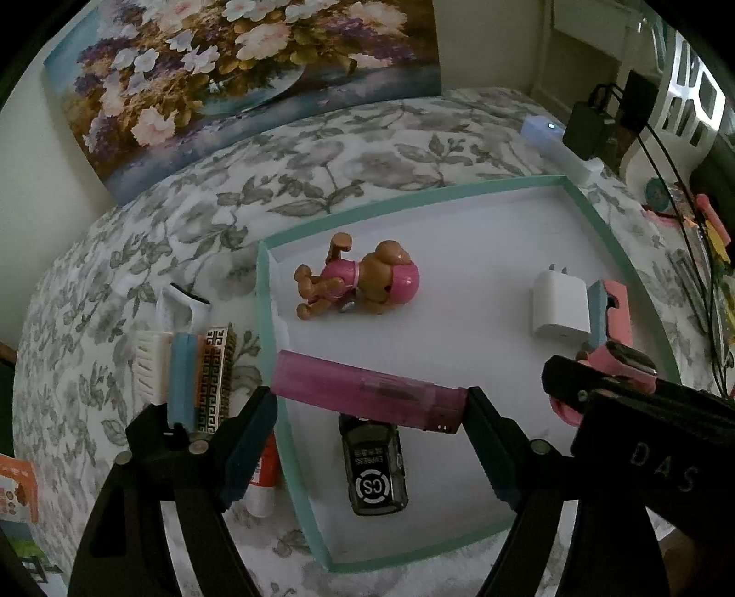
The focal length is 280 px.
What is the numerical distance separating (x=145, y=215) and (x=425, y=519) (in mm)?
478

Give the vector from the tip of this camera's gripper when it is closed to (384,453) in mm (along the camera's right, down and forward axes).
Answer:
(9, 36, 1)

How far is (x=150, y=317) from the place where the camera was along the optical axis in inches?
8.78

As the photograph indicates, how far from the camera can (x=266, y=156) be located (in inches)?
11.79

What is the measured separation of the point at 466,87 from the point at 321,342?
48.6cm

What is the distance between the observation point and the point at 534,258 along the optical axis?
7.72 inches

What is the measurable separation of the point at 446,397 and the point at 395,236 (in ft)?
0.478

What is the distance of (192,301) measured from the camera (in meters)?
0.192

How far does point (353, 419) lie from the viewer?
0.149 metres

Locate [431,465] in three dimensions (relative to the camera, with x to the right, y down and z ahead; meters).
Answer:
(0.039, 0.090, 0.150)

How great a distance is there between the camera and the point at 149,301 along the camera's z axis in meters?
0.232

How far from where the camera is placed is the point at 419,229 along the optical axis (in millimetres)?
216

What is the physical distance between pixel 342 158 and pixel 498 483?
311 mm

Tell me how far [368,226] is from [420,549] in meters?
0.224

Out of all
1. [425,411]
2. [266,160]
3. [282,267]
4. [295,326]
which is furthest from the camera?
[266,160]

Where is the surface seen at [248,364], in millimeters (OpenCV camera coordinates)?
(-87, 36, 193)

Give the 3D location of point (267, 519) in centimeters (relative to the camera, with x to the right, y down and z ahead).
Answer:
(-6.7, 13.8, 14.5)

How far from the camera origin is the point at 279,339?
189 millimetres

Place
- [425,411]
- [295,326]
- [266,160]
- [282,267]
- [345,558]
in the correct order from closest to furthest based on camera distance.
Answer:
1. [425,411]
2. [345,558]
3. [295,326]
4. [282,267]
5. [266,160]

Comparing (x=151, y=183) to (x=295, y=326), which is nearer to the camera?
(x=295, y=326)

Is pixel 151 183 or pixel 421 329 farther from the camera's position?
pixel 151 183

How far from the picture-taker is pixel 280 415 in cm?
15.1

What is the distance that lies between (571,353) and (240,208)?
32.8 centimetres

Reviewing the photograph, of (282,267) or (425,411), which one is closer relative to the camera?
(425,411)

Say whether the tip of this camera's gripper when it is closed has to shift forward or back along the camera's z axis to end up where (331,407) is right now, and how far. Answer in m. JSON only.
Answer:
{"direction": "back", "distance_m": 0.023}

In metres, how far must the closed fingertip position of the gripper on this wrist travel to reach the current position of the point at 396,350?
0.056

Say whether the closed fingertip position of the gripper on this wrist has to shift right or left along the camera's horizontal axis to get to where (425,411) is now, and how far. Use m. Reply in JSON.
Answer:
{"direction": "right", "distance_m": 0.023}
